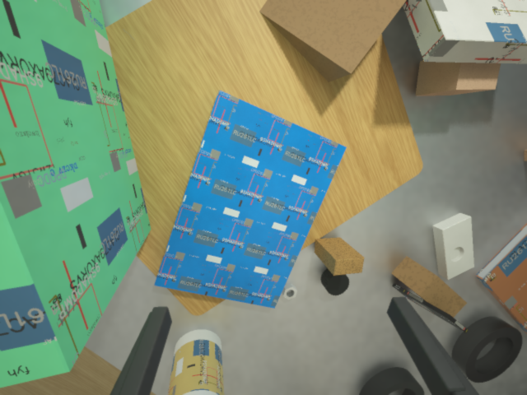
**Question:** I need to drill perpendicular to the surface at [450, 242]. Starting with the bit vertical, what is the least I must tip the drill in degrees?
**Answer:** 0 deg

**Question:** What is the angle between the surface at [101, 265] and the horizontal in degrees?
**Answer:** 90 deg

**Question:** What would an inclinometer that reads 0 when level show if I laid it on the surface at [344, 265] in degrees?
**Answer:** 0 deg

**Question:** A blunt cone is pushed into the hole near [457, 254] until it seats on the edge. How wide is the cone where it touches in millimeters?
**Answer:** 22 millimetres

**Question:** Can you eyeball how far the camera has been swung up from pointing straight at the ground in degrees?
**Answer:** 20 deg

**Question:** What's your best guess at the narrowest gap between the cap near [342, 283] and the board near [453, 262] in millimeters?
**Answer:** 139 millimetres

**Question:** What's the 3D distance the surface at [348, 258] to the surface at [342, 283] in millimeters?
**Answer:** 69 millimetres

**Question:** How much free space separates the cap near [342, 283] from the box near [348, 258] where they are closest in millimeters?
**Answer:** 23 millimetres

